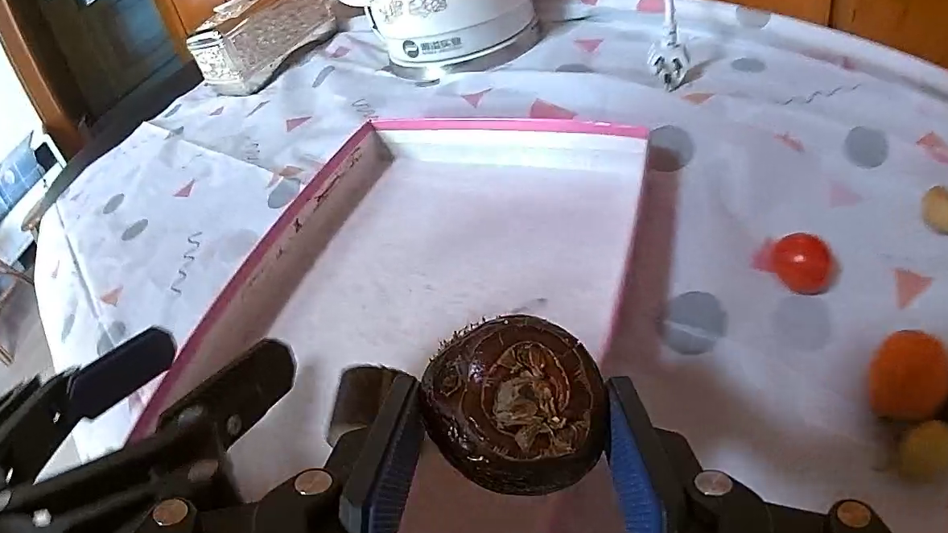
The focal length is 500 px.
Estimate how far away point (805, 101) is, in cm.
29.8
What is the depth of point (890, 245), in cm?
21.0
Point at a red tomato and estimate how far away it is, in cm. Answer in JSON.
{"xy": [804, 260], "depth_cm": 19.2}
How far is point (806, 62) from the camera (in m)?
0.33
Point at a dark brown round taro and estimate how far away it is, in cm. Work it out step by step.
Position in the image: (514, 401)
Opposite edges: (424, 404), (607, 404)
Apparent size = 607 - 424 = 183 px
True size ~ 4.1 cm
Distance from the camera = focal length * true size / apparent size = 500 * 4.1 / 183 = 11.2 cm
